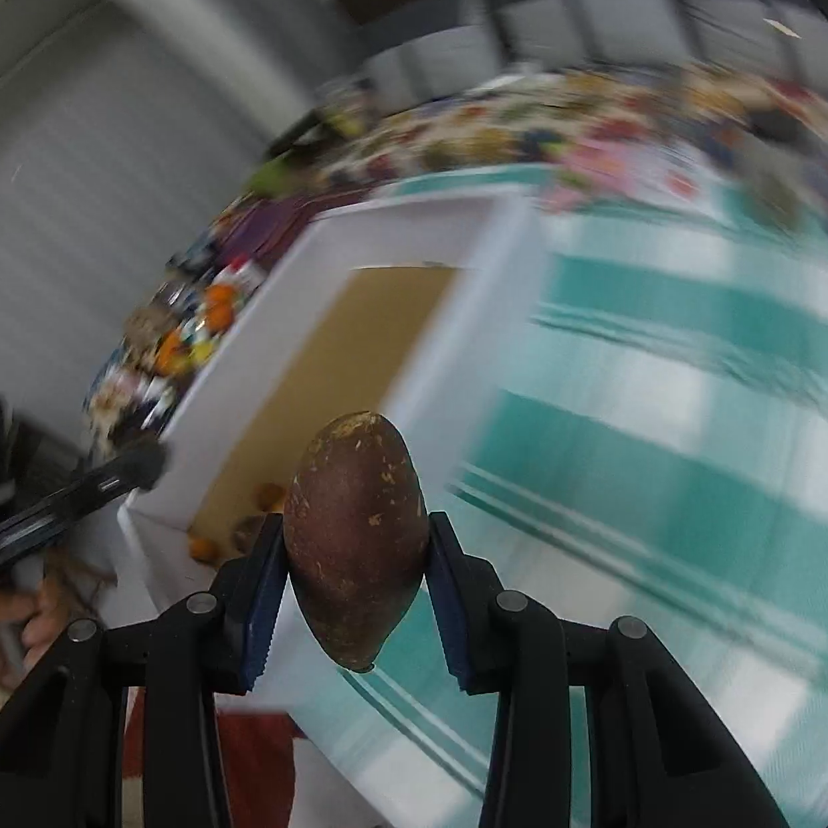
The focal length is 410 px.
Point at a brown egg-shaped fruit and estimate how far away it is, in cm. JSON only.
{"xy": [356, 521], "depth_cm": 9.5}
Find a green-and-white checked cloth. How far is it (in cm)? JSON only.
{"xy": [675, 458], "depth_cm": 22.1}
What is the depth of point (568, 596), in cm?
22.7
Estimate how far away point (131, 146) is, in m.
2.13
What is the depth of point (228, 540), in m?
0.45
